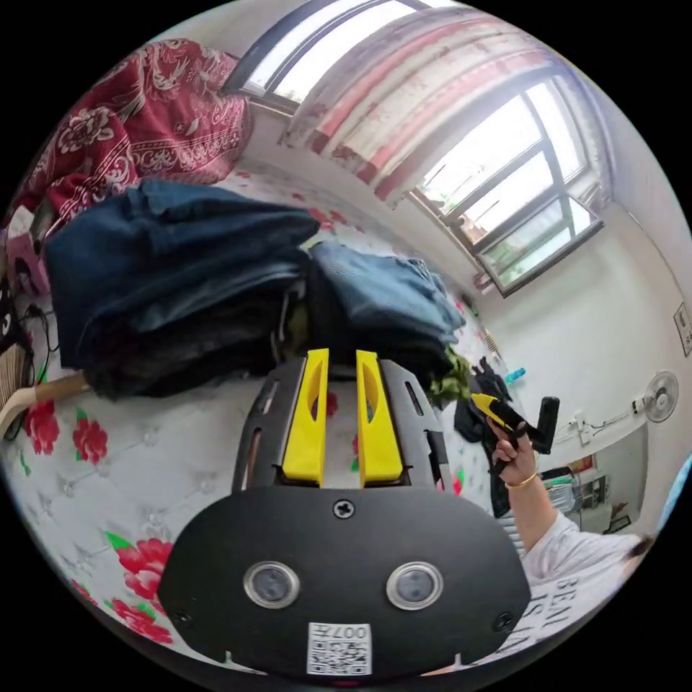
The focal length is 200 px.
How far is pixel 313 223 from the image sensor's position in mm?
461
